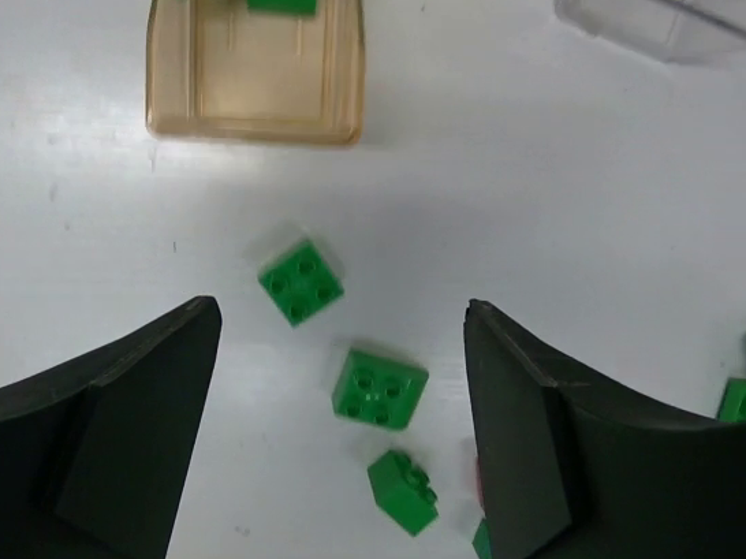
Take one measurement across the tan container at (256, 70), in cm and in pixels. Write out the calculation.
Physical size ~ 10.1 cm
Edges: (148, 32), (362, 32)
Size in the image = 362 - 148 = 214 px
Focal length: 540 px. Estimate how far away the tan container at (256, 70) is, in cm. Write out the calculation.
Depth = focal length * physical size / size in the image = 540 * 10.1 / 214 = 25.5 cm
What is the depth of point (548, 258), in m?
0.30
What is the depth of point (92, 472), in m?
0.08
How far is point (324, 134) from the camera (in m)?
0.27
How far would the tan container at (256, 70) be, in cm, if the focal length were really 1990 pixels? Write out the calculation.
Depth = focal length * physical size / size in the image = 1990 * 10.1 / 214 = 93.9 cm
